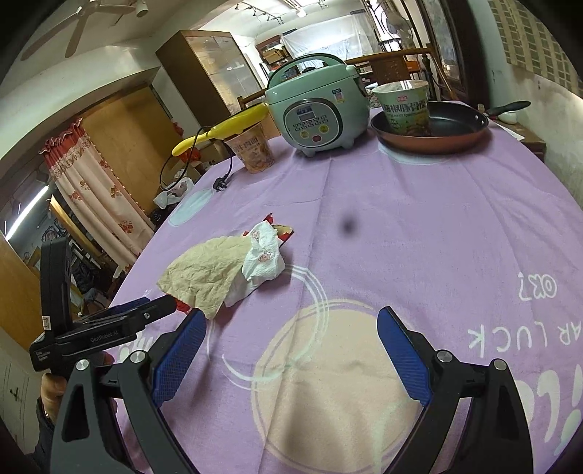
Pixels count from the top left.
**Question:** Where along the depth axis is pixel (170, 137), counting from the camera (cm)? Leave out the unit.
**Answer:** 201

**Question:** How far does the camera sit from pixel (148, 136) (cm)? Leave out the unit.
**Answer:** 173

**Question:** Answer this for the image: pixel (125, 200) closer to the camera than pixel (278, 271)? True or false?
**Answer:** false

